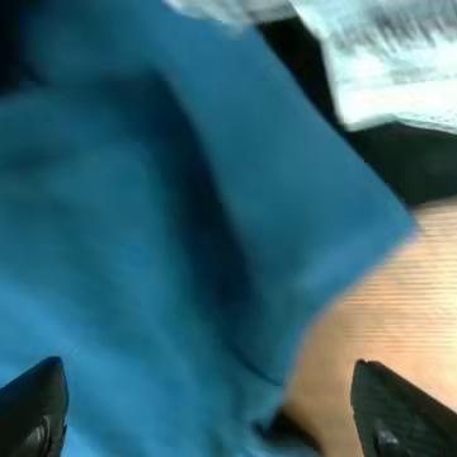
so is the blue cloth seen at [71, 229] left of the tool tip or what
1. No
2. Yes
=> 2. Yes
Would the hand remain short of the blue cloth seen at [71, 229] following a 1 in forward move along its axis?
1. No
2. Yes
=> 2. Yes
